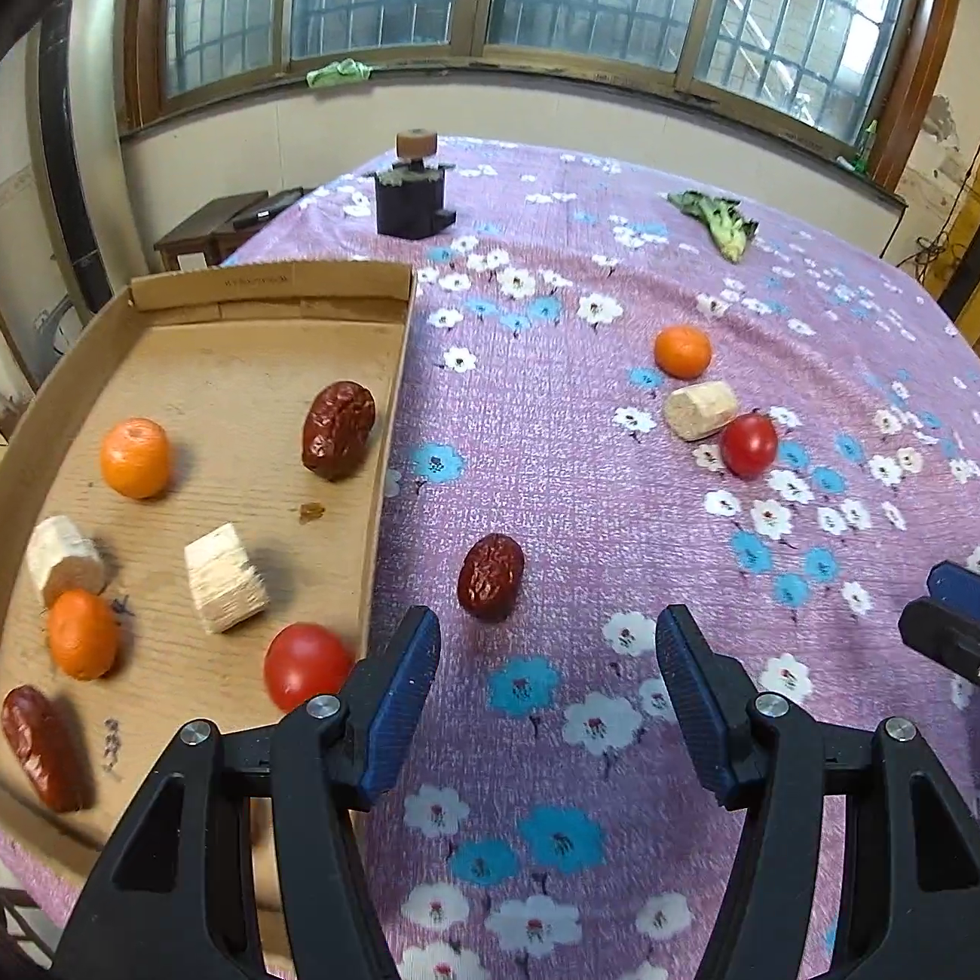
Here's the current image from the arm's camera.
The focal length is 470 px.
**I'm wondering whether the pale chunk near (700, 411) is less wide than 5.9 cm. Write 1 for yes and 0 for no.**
1

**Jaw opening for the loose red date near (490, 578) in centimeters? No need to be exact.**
2 cm

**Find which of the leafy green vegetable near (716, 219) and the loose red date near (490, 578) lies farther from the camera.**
the leafy green vegetable

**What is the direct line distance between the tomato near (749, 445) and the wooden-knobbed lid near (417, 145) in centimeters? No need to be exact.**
32 cm

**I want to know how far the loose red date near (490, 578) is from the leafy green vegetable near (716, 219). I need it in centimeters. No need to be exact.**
47 cm

